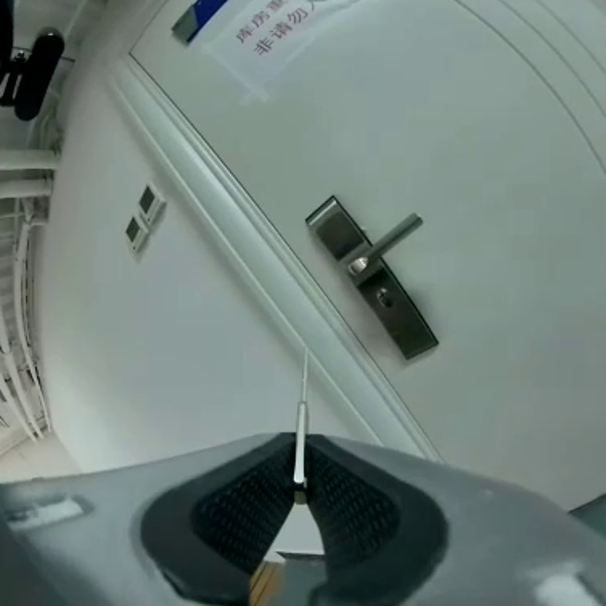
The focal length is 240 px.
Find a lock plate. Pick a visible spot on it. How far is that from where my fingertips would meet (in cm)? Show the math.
Where the fingertips would meet: at (289, 425), depth ≈ 10.7 cm
Lock plate: at (331, 224), depth ≈ 41.3 cm
Ahead = object depth - fingertip depth = 41.3 - 10.7 = 30.6 cm
Right of the fingertips ≈ 5.6 cm
Down from the fingertips ≈ -20.7 cm
Total distance = √(ahead² + right² + down²) = √(30.6² + 5.6² + (-20.7)²) = 37.4 cm
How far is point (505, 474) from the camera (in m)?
0.43
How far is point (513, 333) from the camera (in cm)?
35.6
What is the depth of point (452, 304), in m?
0.39
